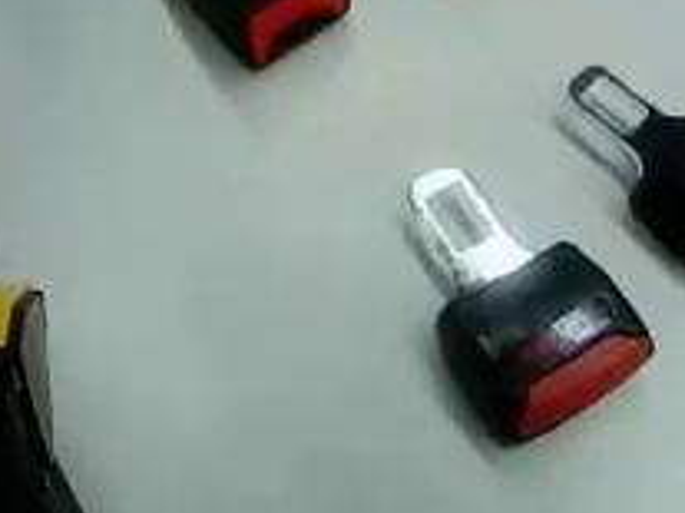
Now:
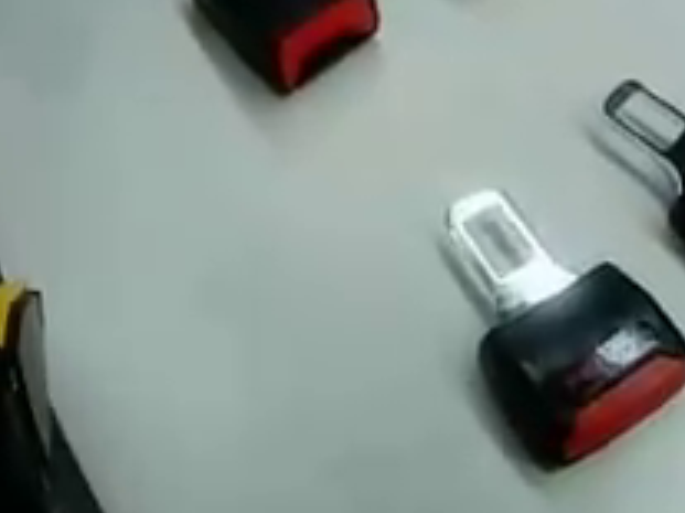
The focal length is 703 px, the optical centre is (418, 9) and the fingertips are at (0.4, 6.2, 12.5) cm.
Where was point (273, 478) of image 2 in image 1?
[235, 455]
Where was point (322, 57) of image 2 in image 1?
[293, 35]
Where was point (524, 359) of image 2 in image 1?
[480, 333]
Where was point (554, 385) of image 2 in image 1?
[509, 360]
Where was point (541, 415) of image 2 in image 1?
[496, 390]
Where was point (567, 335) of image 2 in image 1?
[523, 311]
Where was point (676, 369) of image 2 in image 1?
[632, 348]
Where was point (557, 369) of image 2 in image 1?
[512, 343]
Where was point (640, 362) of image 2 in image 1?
[595, 340]
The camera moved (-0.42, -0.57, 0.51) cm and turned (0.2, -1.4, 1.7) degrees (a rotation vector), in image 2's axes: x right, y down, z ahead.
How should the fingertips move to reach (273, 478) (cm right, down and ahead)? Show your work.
Match in image 1: (235, 455)
Lens distortion: too large to triangulate
Depth by eye ≈ 16.5 cm
Right of the camera ≈ -4.1 cm
Down from the camera ≈ 13.4 cm
Offset = (right, down, depth) − fingertips = (-4.1, 13.4, 16.5) − (0.4, 6.2, 12.5) = (-4.5, 7.2, 4.0) cm
Between the fingers? no
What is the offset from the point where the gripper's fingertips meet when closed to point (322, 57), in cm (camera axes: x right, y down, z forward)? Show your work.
Match in image 1: (293, 35)
Lens distortion: small
With the camera's turn undone = (293, 35) rotated by (-0.2, 1.4, -1.7) degrees = (311, 41)
Shift in y = 41 − 57 = -16 px
Pixels from centre = 41 − 9 = 32 px
Depth = (focal length × move down − pixels from centre × move ahead) ÷ shift = (703 × (-0.57) − 32 × 0.51) ÷ (-16) = (-400.71 − 16.32) ÷ (-16) = -417.03 ÷ (-16) = 26.1 cm
Right of the camera = (x − centre x) × depth ÷ focal length = (322 − 418) × 26.1 ÷ 703 = -3.6 cm
Down from the camera = (y − centre y) × depth ÷ focal length = (57 − 9) × 26.1 ÷ 703 = 1.8 cm
Offset = (right, down, depth) − fingertips = (-3.6, 1.8, 26.1) − (0.4, 6.2, 12.5) = (-4.0, -4.4, 13.6) cm
Between the fingers? no
